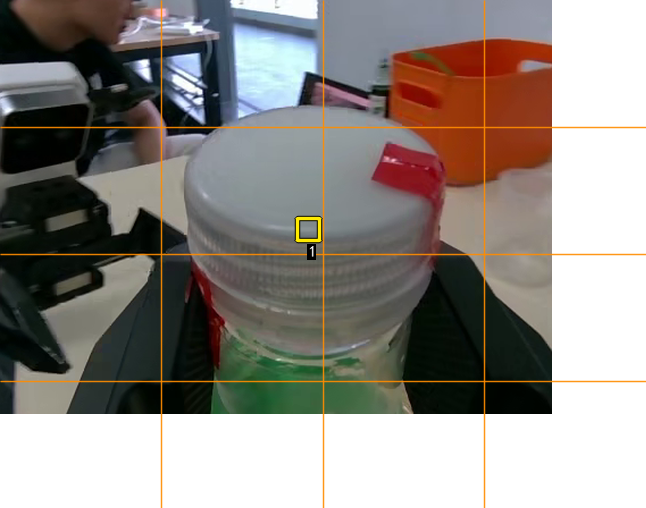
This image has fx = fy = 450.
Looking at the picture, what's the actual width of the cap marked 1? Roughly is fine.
3 cm.
